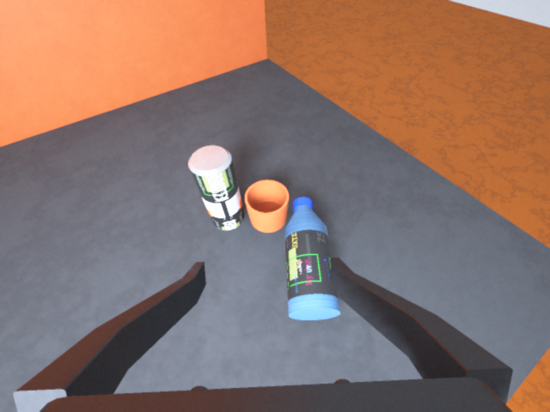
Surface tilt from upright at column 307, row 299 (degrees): 71
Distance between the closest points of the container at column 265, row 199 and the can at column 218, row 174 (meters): 0.007
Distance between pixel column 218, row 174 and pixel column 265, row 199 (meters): 0.136
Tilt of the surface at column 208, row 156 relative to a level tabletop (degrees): 0
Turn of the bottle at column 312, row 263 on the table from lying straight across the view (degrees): 89
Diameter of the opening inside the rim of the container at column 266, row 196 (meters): 0.059
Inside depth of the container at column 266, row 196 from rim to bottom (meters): 0.049
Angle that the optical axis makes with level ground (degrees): 54
